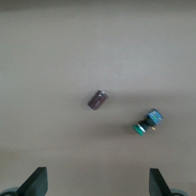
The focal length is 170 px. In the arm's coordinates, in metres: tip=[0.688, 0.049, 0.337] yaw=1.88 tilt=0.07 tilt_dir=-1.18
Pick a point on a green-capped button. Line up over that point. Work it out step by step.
Green-capped button: pixel (146, 123)
Going straight down, the gripper lands at: (115, 115)
Error right in the image ≈ 0.086 m
Error up in the image ≈ -0.021 m
Image right, in the arm's axes = (cos(yaw), sin(yaw)) = (cos(1.88), sin(1.88)) = (-0.304, 0.953)
Image up, in the arm's axes = (-sin(yaw), cos(yaw)) = (-0.953, -0.304)
Move = error right × image right + error up × image up = 0.086 × (-0.304, 0.953) + (-0.021) × (-0.953, -0.304) = (-0.006, 0.088) m
Target = tip + move = (0.688, 0.049) + (-0.006, 0.088) = (0.682, 0.137) m
Distance to move = √((-0.006)² + 0.088²) = 0.088 m
Lined up to begin with (within 0.02 m)? 0.088 ≥ 0.02, so no
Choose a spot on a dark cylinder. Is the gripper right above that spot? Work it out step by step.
Dark cylinder: pixel (97, 99)
Going straight down, the gripper lands at: (115, 115)
Error right in the image ≈ -0.045 m
Error up in the image ≈ 0.047 m
Image right, in the arm's axes = (cos(yaw), sin(yaw)) = (cos(1.88), sin(1.88)) = (-0.304, 0.953)
Image up, in the arm's axes = (-sin(yaw), cos(yaw)) = (-0.953, -0.304)
Move = error right × image right + error up × image up = -0.045 × (-0.304, 0.953) + 0.047 × (-0.953, -0.304) = (-0.031, -0.057) m
Target = tip + move = (0.688, 0.049) + (-0.031, -0.057) = (0.657, -0.008) m
Distance to move = √((-0.031)² + (-0.057)²) = 0.065 m
Lined up (within 0.02 m)? 0.065 ≥ 0.02, so no
